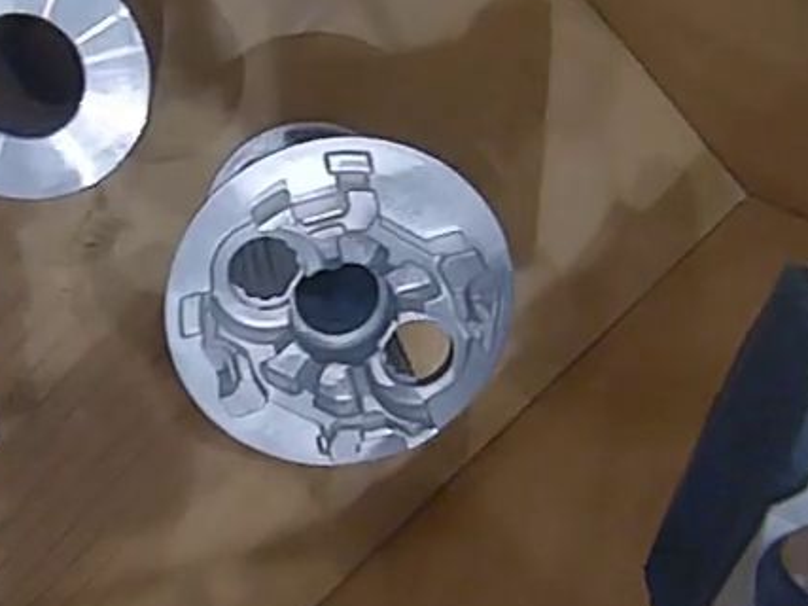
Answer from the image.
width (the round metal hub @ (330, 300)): 58 mm
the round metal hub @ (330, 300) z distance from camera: 158 mm
